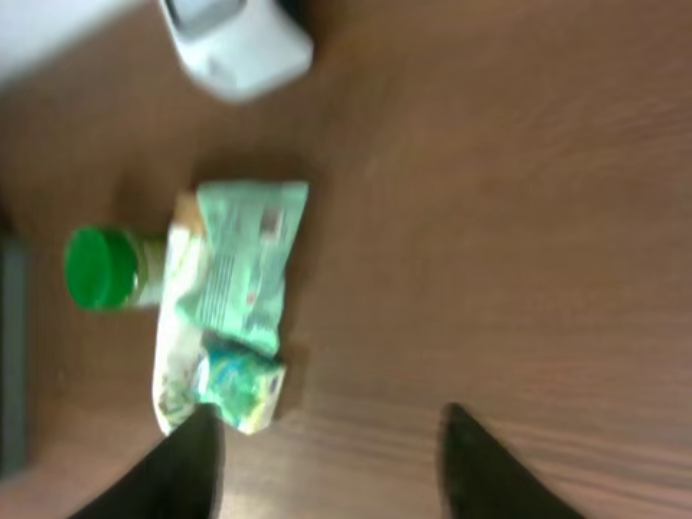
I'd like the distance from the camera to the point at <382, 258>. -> Maybe 0.320 m.
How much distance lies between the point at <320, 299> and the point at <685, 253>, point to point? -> They're about 0.218 m apart.
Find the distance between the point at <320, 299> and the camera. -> I'd estimate 0.346 m.
